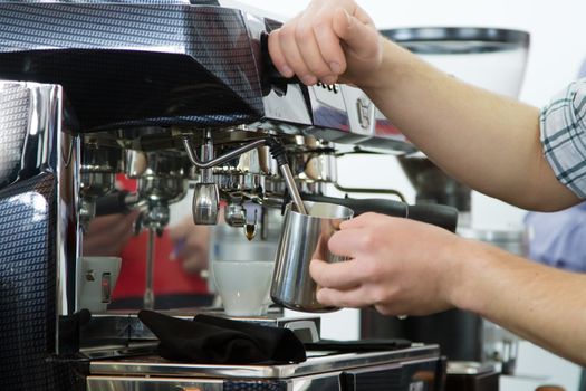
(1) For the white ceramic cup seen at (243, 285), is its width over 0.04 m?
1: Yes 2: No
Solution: 1
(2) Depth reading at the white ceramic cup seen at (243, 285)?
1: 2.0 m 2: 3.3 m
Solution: 1
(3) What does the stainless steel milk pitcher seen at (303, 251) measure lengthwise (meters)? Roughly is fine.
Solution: 0.1 m
